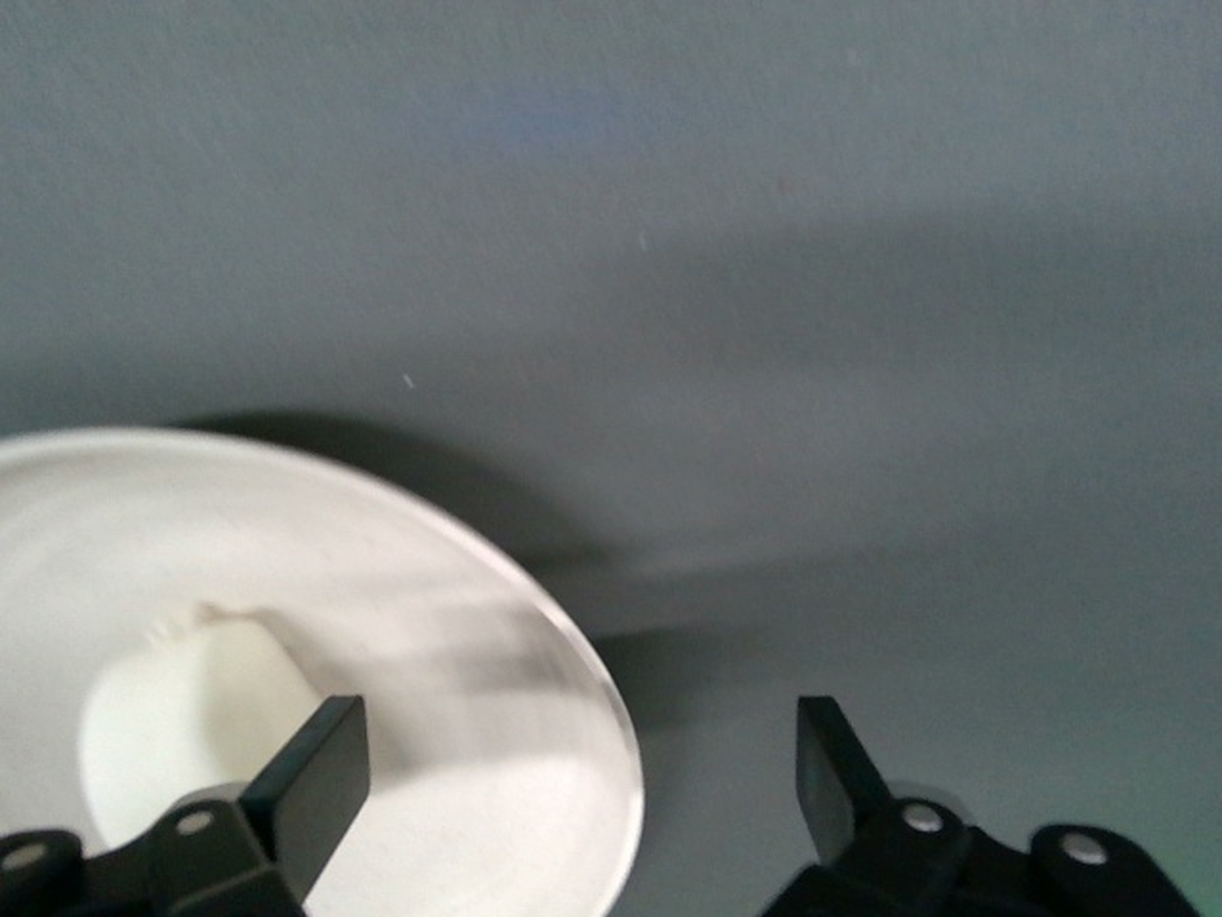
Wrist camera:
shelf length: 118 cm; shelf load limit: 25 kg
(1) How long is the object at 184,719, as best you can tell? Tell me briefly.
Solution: It comes to about 6.0 cm.
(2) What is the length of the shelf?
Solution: 118 cm
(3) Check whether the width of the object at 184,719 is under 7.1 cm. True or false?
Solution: true
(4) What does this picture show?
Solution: A pale, rounded object sits in a white round dish on a grey surface, with two black gripper fingers in the foreground.
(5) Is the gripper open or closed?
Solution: It's open.
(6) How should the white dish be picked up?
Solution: Grip it by the rim and keep it level.
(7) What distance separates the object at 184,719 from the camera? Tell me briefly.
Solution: That's 18.0 cm.
